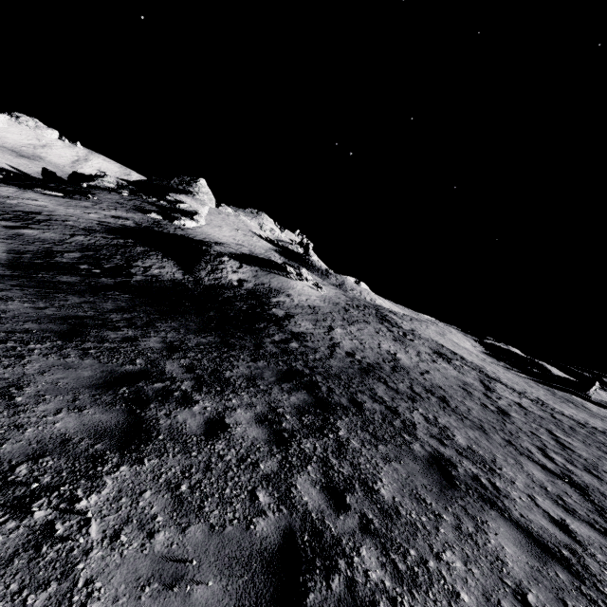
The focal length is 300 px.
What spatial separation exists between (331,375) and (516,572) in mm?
6367

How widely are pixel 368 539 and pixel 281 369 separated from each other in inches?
220

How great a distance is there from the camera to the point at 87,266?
691 inches

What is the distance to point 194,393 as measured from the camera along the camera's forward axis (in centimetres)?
559

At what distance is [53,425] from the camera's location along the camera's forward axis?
3598mm

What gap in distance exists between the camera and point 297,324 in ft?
56.6

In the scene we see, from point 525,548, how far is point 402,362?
40.0 feet

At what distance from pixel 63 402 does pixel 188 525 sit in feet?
8.57

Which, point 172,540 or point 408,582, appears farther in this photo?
point 408,582

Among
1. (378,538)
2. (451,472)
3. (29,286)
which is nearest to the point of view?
(378,538)

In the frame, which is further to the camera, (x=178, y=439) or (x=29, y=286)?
(x=29, y=286)

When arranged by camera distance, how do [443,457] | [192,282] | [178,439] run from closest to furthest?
[178,439], [443,457], [192,282]

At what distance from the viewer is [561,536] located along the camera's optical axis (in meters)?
4.70

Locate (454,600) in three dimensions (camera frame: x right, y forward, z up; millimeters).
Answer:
(1455, 2920, -2861)

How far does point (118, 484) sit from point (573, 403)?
39.5 meters

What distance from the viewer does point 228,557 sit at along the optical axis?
2.64 metres

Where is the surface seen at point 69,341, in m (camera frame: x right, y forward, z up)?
(-4.77, 6.20, -0.78)

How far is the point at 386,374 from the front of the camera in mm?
12336

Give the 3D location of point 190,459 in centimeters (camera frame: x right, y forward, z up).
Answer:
(-140, 375, -193)

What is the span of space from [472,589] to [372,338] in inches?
695

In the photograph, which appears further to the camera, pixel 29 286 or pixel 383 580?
pixel 29 286

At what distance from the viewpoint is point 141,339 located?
779 centimetres

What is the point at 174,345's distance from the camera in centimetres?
802
